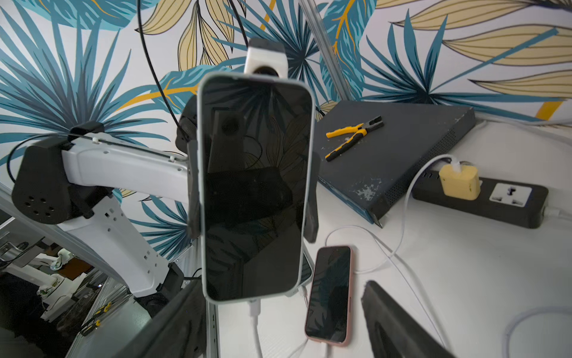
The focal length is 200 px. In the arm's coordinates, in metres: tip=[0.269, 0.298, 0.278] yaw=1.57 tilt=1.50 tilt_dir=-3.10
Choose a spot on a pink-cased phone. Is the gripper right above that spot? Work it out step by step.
Pink-cased phone: pixel (344, 343)
Going straight down, the gripper lands: below the image
Gap right in the image ≈ -0.047 m
Gap up in the image ≈ 0.074 m
Image right, in the arm's axes = (cos(yaw), sin(yaw)) = (cos(1.57), sin(1.57)) = (0.001, 1.000)
Image up, in the arm's axes = (-sin(yaw), cos(yaw)) = (-1.000, 0.001)
Move = gap right × image right + gap up × image up = -0.047 × (0.001, 1.000) + 0.074 × (-1.000, 0.001) = (-0.074, -0.047) m
Target = tip + move = (0.269, 0.298) + (-0.074, -0.047) = (0.195, 0.251) m
Distance to move = √((-0.074)² + (-0.047)²) = 0.088 m
Lined up (within 0.02 m)? 0.088 ≥ 0.02, so no
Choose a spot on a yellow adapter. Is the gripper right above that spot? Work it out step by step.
Yellow adapter: pixel (459, 183)
Going straight down, the gripper lands: below the image
Gap right in the image ≈ 0.193 m
Gap up in the image ≈ 0.198 m
Image right, in the arm's axes = (cos(yaw), sin(yaw)) = (cos(1.57), sin(1.57)) = (0.001, 1.000)
Image up, in the arm's axes = (-sin(yaw), cos(yaw)) = (-1.000, 0.001)
Move = gap right × image right + gap up × image up = 0.193 × (0.001, 1.000) + 0.198 × (-1.000, 0.001) = (-0.198, 0.193) m
Target = tip + move = (0.269, 0.298) + (-0.198, 0.193) = (0.071, 0.491) m
Distance to move = √((-0.198)² + 0.193²) = 0.277 m
Lined up (within 0.02 m)? 0.277 ≥ 0.02, so no
